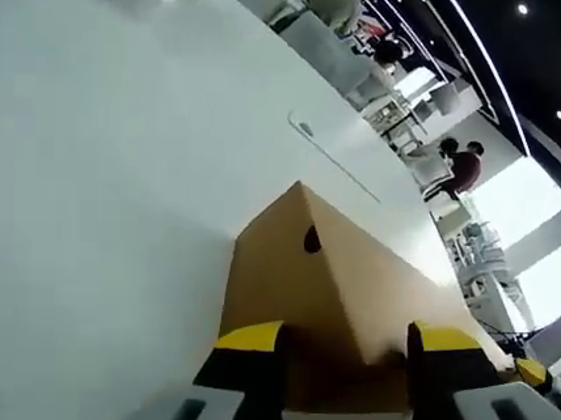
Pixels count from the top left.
the point at <552, 169> depth estimate:
3276 mm.
dist the point at <488, 105> to the point at <396, 169>:
5900 mm.
z offset the point at <459, 232> from the point at <188, 149>:
3836 mm.
the point at <488, 105> depth estimate:
4623 mm.
